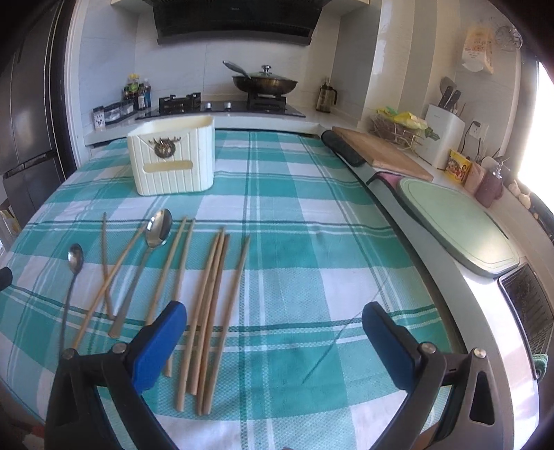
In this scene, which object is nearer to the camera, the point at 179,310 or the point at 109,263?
the point at 179,310

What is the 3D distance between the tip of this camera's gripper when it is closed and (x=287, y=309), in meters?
0.11

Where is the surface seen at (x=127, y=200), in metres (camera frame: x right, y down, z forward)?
(-0.286, -0.077, 0.342)

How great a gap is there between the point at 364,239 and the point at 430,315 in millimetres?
166

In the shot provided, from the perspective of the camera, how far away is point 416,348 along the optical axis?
6.4 cm

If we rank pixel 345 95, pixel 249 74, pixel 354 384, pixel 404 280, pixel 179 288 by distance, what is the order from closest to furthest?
pixel 354 384
pixel 179 288
pixel 404 280
pixel 249 74
pixel 345 95

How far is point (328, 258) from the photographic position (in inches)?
11.38

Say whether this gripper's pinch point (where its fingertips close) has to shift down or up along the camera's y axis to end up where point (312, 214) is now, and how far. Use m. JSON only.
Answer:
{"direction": "up", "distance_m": 0.080}

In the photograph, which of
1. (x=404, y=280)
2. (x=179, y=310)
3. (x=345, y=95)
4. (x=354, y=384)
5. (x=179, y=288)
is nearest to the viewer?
(x=179, y=310)

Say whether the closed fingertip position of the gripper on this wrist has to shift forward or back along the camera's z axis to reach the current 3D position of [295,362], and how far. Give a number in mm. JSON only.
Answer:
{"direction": "forward", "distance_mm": 52}

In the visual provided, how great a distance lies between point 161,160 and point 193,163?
60 millimetres

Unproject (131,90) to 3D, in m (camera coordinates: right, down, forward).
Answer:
(-0.813, -0.851, 0.779)

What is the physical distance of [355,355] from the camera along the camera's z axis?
187mm

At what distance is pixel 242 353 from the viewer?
0.600 feet

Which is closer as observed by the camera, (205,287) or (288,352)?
(288,352)

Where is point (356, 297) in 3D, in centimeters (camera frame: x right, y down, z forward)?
(10.4, 7.2, 24.4)

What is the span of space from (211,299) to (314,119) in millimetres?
853

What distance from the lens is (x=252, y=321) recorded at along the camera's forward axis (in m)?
0.21

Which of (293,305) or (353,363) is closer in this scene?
(353,363)

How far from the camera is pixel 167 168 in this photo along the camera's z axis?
33.0cm

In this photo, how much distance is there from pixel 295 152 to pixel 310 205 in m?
0.28

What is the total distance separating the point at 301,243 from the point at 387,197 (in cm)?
21.4

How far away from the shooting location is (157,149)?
29.9 centimetres

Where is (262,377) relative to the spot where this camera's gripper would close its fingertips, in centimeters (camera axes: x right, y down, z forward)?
(-1.1, 9.1, 3.7)

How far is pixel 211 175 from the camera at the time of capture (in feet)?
1.25

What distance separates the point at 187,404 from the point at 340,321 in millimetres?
181

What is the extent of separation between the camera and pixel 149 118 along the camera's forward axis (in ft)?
2.21
